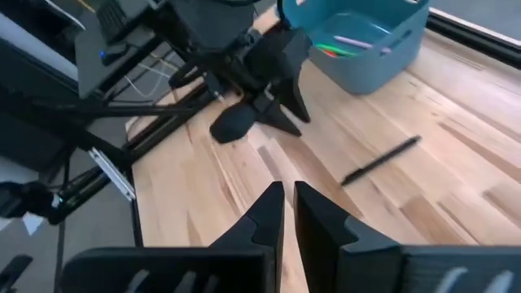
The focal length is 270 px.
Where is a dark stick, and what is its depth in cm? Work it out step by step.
Location: (409, 142)
Edge pixels: (341, 183), (420, 137)
Apparent size = √((420 − 341)² + (183 − 137)²) = 91 px
Physical size ≈ 14.5 cm
Depth = focal length × physical size ÷ apparent size = 270 × 14.5 ÷ 91 = 43.0 cm
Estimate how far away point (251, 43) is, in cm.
30.2
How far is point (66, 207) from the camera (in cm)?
72.7
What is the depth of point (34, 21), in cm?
272.8
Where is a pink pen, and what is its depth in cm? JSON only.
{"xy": [340, 39], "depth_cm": 59.1}
